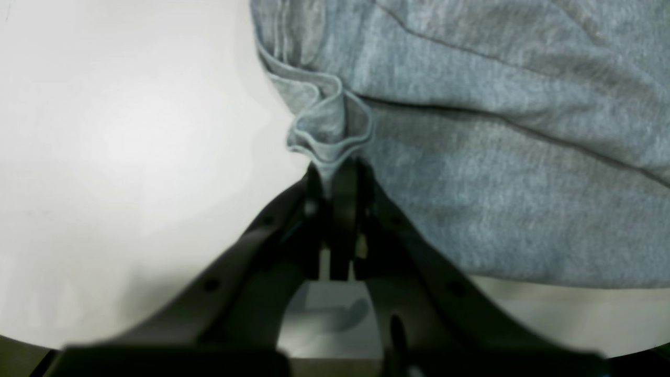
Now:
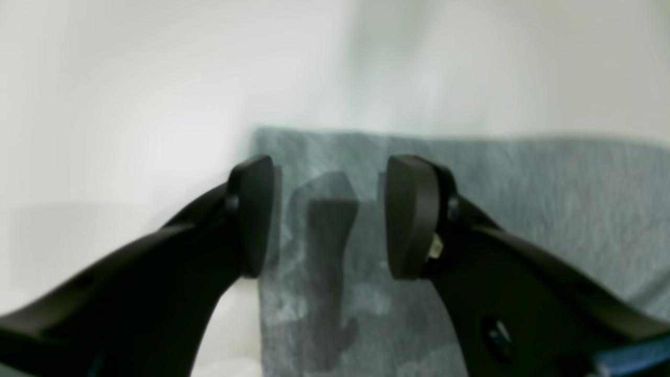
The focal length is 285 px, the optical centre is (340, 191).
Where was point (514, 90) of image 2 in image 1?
out of view
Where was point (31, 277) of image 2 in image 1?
out of view
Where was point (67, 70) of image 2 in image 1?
out of view
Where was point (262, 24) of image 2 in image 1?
out of view
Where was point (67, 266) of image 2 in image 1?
out of view
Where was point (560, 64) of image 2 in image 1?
out of view
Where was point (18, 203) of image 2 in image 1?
out of view
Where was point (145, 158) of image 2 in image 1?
out of view
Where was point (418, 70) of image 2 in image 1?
out of view
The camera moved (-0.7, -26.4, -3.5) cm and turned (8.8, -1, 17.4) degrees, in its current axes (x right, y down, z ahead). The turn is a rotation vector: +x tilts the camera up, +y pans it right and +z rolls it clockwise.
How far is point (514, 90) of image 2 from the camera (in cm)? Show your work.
Match in image 1: out of view, so can't triangulate
Estimated depth ≈ 18.9 cm
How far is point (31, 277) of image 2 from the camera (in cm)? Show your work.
Match in image 1: out of view, so can't triangulate
Estimated depth ≈ 12.3 cm
